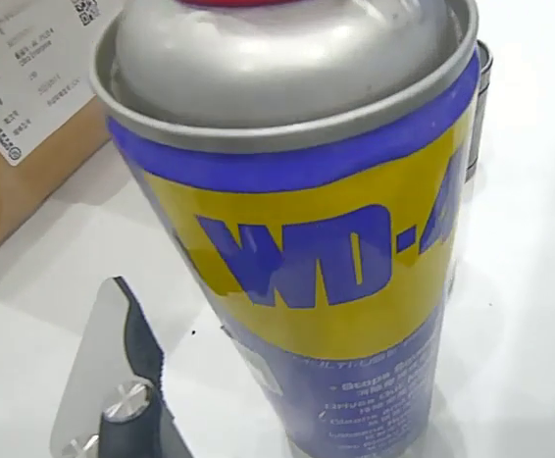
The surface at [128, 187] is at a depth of 31.4 cm.
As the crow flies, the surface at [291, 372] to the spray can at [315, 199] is 5.8 cm.
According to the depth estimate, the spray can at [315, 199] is 6.7 cm from the camera.
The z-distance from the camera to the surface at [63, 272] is 27.9 cm.
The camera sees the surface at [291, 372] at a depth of 11.0 cm.
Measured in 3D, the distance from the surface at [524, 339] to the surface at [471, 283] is 3.7 cm.
